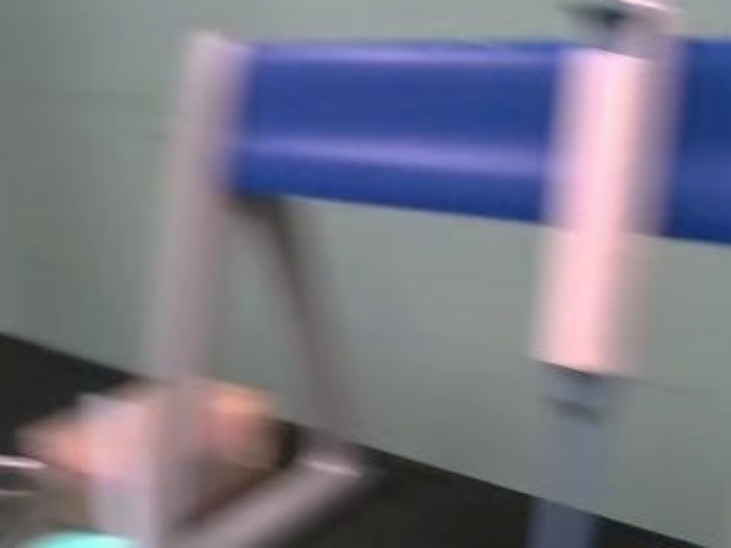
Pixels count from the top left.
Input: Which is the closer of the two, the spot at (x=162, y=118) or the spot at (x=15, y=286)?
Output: the spot at (x=162, y=118)
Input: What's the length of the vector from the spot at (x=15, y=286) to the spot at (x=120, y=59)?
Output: 511 mm
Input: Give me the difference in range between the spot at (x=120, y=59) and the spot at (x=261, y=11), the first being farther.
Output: 169 mm
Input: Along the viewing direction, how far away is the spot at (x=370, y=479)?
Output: 529 mm
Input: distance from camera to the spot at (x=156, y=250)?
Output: 1124 mm
